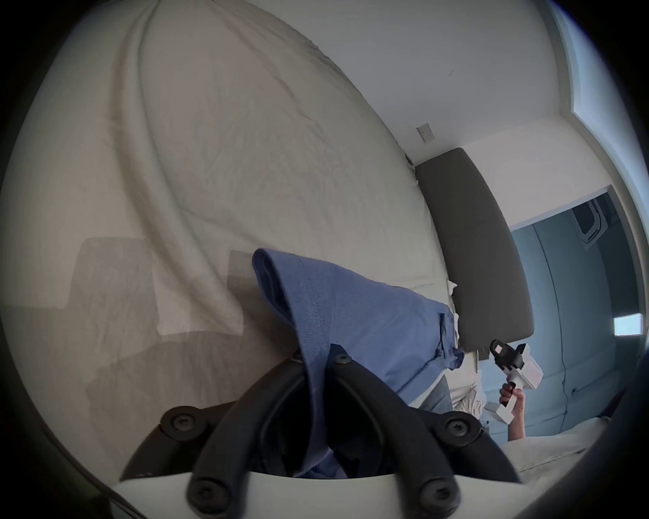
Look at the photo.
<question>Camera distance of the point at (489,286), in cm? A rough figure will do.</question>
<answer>The camera is 84 cm from the point at (489,286).</answer>
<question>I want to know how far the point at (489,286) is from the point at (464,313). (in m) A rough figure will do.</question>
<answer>Close to 0.22 m.</answer>
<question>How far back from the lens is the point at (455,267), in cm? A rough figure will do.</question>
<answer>Maybe 102 cm.</answer>
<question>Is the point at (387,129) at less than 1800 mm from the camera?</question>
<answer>Yes</answer>
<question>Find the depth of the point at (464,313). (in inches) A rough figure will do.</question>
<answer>Maybe 36 in.</answer>
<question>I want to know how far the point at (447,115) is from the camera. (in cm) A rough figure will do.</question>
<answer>That's 96 cm.</answer>
